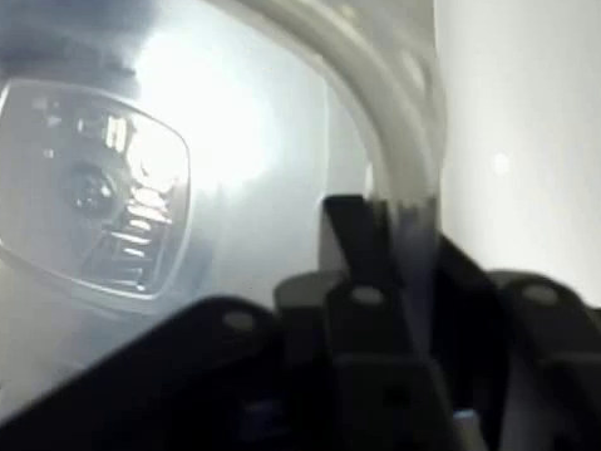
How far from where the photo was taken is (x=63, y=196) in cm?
21.4

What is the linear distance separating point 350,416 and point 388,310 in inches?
1.26

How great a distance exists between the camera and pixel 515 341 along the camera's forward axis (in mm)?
119

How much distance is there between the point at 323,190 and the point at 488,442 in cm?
9.3

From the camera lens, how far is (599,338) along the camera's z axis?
0.12 metres

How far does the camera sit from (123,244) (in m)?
0.22

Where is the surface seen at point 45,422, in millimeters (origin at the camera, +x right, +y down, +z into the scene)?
(-28, 21, 99)

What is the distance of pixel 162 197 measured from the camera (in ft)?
0.70

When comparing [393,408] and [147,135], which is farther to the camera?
[147,135]

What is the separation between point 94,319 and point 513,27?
2.985 ft

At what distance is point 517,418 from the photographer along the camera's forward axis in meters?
0.11

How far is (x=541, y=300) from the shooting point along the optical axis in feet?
0.42

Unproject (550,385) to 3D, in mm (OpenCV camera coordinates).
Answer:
(27, 17, 104)

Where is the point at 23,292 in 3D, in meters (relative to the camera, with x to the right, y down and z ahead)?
(-0.068, 0.016, 0.221)

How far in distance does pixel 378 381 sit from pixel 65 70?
129 millimetres

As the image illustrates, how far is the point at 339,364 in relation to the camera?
106 mm

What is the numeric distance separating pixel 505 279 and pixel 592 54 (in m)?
0.98

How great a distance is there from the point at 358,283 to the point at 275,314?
0.047 ft

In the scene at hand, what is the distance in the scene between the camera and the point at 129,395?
104 mm
